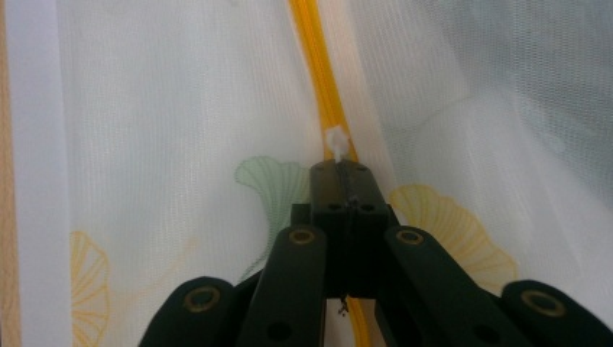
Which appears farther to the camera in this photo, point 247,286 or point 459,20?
point 459,20

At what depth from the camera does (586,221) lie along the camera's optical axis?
12.7 cm

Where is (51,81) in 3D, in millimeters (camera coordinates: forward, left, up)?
(118, 96, 35)

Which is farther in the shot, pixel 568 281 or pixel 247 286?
pixel 568 281

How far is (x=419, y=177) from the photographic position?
0.378 ft

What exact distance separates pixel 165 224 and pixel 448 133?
12.0 cm

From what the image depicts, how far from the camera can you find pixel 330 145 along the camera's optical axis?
10.8 centimetres

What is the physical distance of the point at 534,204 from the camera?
12.6 centimetres

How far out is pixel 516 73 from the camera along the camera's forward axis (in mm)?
132

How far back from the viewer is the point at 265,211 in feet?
0.356

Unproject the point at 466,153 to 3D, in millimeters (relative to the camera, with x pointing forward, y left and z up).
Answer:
(127, -65, 8)

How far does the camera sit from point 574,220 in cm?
12.7

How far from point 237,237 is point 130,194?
0.045 metres

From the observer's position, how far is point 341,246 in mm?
79

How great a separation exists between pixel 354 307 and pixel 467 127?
3.35 inches

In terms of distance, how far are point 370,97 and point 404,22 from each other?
3.9 centimetres
